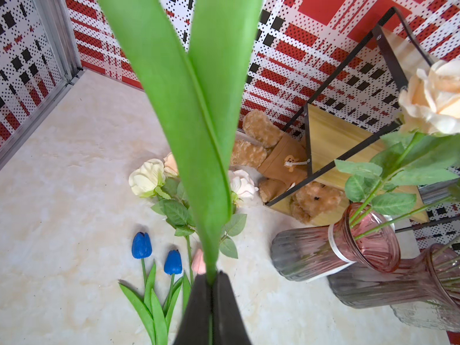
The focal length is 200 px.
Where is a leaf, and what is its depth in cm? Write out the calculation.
Location: (390, 203)
Endpoints: (393, 193), (393, 214)
Size in the image = 214 - 193 = 21 px
Physical size ≈ 3.0 cm
Depth = focal length * physical size / size in the image = 200 * 3.0 / 21 = 28.6 cm
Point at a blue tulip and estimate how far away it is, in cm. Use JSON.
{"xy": [141, 248], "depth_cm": 36.6}
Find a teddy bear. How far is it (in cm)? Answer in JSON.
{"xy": [316, 198], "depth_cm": 46.8}
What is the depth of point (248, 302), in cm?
40.7
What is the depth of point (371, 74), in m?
0.452
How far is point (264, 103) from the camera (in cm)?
57.6
